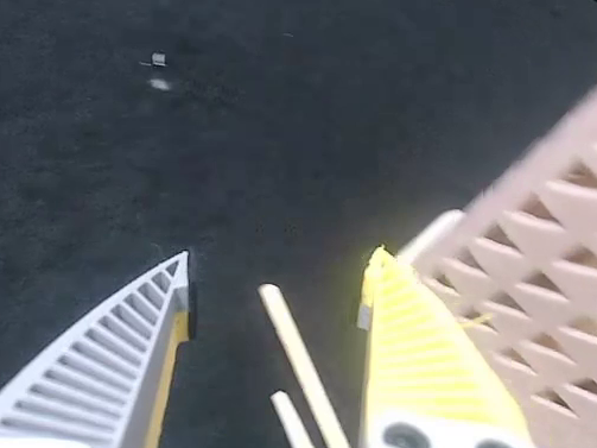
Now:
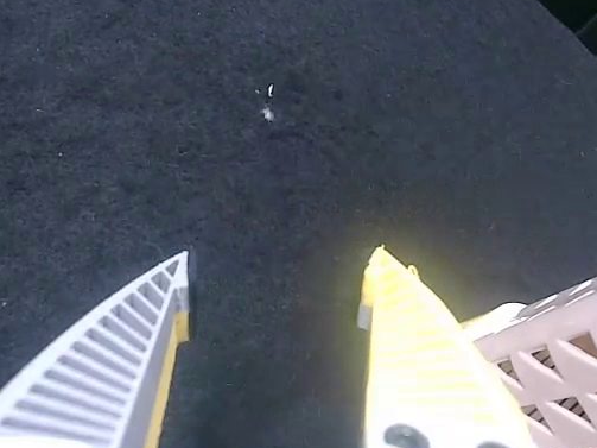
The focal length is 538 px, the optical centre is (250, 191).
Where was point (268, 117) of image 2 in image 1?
[163, 87]
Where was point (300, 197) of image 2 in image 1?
[213, 159]
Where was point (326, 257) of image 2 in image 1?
[250, 211]
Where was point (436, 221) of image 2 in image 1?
[356, 148]
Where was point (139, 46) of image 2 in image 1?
[13, 47]
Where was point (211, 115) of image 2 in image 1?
[104, 99]
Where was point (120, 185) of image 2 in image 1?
[21, 194]
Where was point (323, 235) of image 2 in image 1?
[243, 191]
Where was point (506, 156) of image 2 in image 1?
[418, 66]
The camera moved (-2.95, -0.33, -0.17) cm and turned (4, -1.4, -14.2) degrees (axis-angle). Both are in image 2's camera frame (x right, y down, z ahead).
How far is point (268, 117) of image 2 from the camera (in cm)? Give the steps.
In image 1: (163, 87)
Lens distortion: small
Without the rotation = (163, 87) rotated by (-4, 1.4, 14.2) degrees = (200, 109)
Parallax in x = 200 - 268 = -68 px
Pixels from centre = 200 - 250 = -50 px
Depth = (focal length * move right - pixels from centre * move ahead) / parallax = (538 * (-2.95) - (-50) * (-0.17)) / (-68) = (-1587.1 - 8.5) / (-68) = -1595.6 / (-68) = 23.5 cm
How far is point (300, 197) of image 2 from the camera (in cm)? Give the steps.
In image 1: (213, 159)
Lens distortion: small
Without the rotation = (213, 159) rotated by (-4, 1.4, 14.2) degrees = (230, 190)
Parallax in x = 230 - 300 = -70 px
Pixels from centre = 230 - 250 = -20 px
Depth = (focal length * move right - pixels from centre * move ahead) / parallax = (538 * (-2.95) - (-20) * (-0.17)) / (-70) = (-1587.1 - 3.4) / (-70) = -1590.5 / (-70) = 22.7 cm
